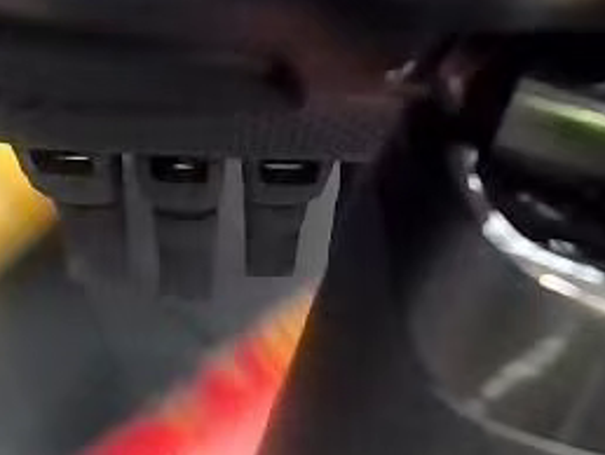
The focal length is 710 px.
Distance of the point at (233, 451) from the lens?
9.3 in
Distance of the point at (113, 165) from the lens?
5.1 in
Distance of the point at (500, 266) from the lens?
2.0 in
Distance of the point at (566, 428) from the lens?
2.0 in
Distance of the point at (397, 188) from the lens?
2.3 in
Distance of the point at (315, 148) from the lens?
2.9 in
